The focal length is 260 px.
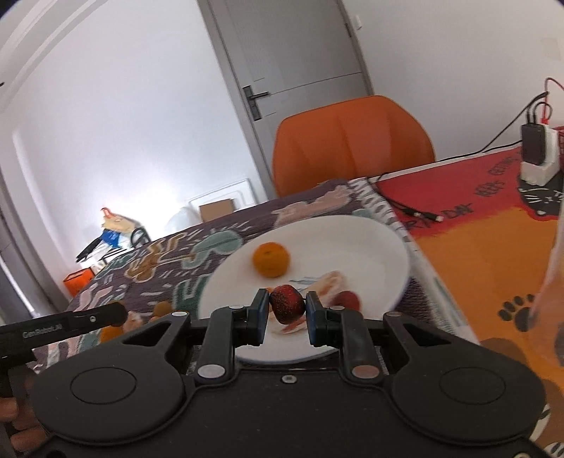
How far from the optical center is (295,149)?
2.415 ft

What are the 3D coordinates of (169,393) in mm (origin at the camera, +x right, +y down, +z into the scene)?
(-26, 35, 45)

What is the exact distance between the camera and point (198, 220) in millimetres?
1772

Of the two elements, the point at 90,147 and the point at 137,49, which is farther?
the point at 90,147

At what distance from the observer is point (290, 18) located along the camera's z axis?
127.0cm

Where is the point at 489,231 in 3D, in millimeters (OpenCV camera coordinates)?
(250, -1, 260)

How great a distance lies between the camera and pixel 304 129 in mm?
744

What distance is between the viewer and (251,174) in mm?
1736

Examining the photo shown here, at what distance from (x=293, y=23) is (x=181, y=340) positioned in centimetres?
183.0

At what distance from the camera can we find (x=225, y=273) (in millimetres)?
295

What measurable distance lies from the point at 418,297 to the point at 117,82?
2.12 m

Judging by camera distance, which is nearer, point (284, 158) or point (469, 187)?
point (469, 187)

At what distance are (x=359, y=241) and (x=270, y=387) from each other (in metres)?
0.25

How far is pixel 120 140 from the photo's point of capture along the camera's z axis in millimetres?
1564

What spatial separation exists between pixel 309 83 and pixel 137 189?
1.44 meters

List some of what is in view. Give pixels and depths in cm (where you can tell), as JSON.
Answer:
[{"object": "dark red berry", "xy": [287, 305], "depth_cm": 12.3}, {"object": "white plate", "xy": [388, 254], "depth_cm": 23.9}, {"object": "peeled segment", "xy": [331, 285], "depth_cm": 23.4}, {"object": "charger", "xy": [536, 155]}, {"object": "orange mat", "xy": [476, 254], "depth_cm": 23.9}]

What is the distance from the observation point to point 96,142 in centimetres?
154.7

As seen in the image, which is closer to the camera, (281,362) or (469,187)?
(281,362)
